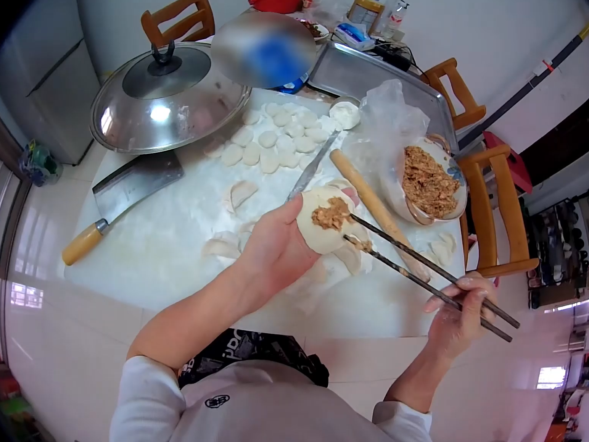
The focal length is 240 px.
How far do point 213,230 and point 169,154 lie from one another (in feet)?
0.545

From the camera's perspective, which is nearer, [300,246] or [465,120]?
[300,246]

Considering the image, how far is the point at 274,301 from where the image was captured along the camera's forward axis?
12.22 inches

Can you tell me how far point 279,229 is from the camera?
0.237 metres

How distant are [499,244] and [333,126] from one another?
164.0 cm

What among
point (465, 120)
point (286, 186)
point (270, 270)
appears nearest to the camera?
point (270, 270)

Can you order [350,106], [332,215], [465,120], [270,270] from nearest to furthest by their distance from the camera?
[270,270] < [332,215] < [350,106] < [465,120]

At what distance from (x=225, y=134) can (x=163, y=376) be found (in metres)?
0.388

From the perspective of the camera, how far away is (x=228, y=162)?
376mm

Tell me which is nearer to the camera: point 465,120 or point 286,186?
point 286,186

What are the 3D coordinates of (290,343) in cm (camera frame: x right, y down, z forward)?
(-1.4, 30.2, 52.6)

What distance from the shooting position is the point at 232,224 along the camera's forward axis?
13.44 inches

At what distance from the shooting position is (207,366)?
41.0cm

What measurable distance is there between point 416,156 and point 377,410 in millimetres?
478

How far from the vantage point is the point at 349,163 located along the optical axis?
1.285 feet

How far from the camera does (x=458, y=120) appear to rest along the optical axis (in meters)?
0.664

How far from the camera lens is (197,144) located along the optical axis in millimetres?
375

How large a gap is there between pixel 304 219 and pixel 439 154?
35.0 centimetres

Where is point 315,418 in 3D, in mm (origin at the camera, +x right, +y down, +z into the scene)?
(20, 236, 207)

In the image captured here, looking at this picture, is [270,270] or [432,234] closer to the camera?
[270,270]

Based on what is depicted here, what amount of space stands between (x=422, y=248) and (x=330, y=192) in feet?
0.797

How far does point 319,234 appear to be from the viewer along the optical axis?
26.3 centimetres

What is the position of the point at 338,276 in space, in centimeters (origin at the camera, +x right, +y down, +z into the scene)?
(6.7, 8.5, 34.7)
